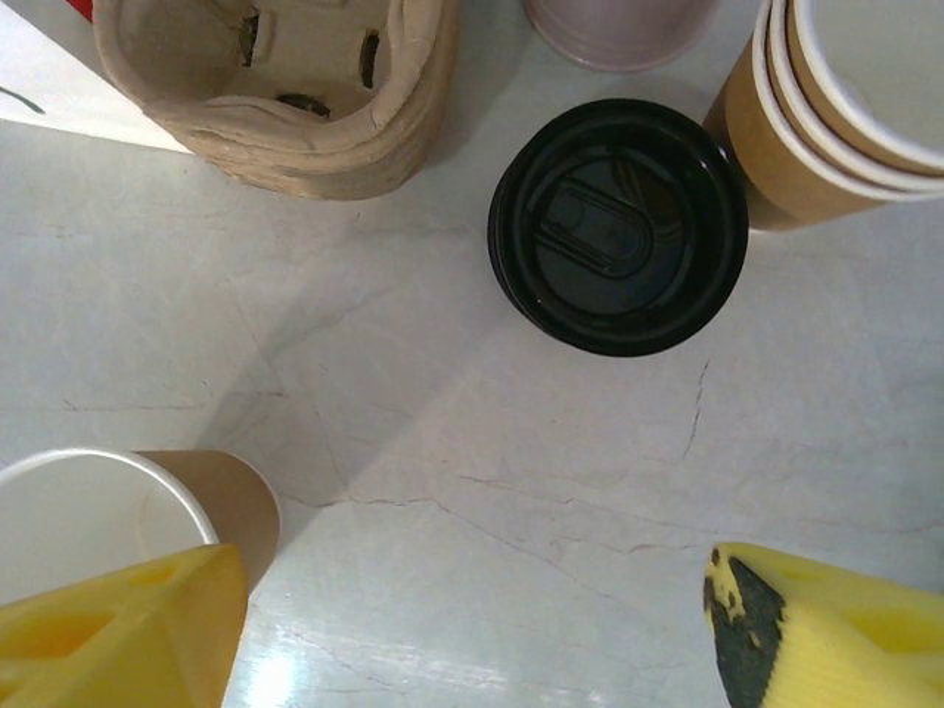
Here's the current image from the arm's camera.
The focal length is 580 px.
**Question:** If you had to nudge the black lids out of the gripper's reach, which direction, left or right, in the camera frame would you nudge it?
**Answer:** right

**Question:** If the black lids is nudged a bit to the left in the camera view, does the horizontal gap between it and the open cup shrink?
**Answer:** yes

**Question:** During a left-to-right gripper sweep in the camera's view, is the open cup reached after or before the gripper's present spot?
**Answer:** before

